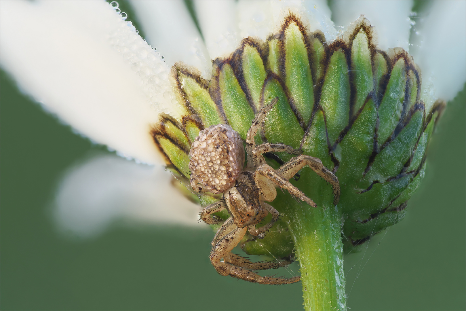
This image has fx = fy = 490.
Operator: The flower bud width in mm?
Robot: Roughly 11 mm.
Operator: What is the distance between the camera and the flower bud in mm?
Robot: Roughly 21 mm.
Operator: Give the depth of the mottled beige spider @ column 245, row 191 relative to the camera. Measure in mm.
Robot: Roughly 21 mm.
